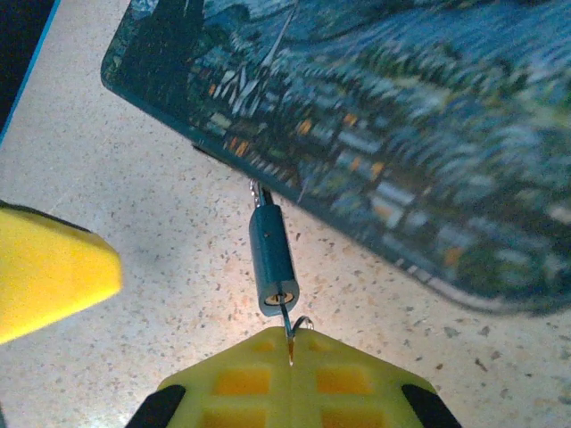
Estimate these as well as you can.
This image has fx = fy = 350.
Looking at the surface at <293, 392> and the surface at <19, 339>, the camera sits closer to the surface at <293, 392>.
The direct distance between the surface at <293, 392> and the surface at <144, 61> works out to 11.8 centimetres.
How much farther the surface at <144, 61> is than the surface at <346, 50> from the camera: 5.2 centimetres.
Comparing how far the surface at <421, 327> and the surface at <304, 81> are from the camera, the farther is the surface at <421, 327>.
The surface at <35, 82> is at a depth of 47.5 centimetres.
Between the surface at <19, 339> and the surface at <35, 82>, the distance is 35.7 centimetres.
